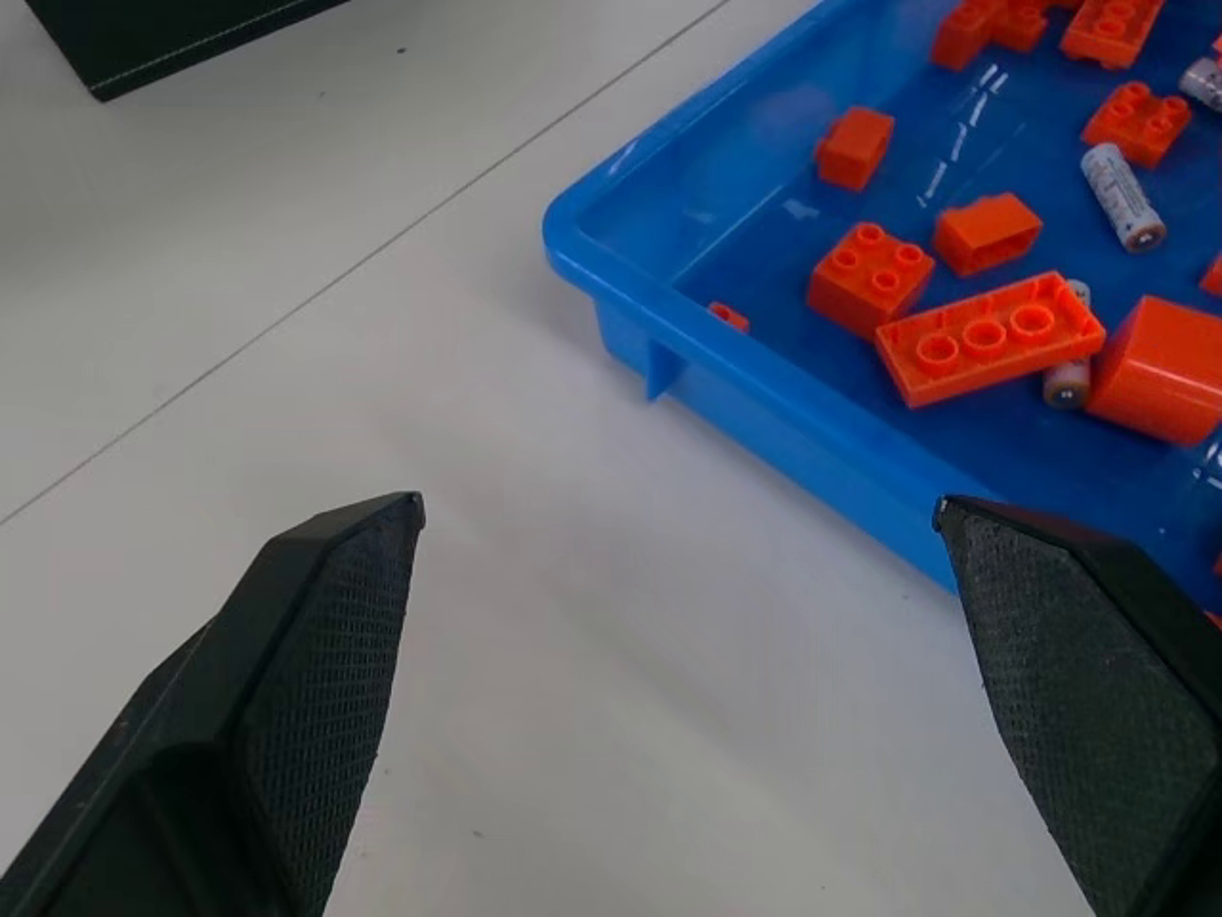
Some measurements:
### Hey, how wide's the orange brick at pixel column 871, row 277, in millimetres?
32 mm

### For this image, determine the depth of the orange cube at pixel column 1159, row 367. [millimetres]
211 mm

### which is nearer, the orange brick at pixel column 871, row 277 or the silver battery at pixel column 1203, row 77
the orange brick

